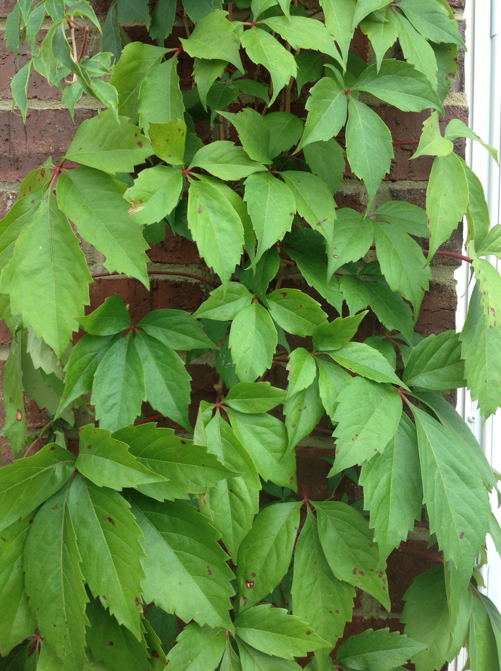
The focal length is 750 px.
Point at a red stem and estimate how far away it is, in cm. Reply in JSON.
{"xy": [164, 273], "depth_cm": 66.2}
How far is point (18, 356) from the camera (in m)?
0.59
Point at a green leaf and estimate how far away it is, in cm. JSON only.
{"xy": [451, 495], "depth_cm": 54.6}
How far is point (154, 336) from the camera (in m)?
0.56
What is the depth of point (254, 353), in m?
0.55
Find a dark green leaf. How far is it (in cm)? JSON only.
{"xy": [109, 550], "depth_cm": 51.1}
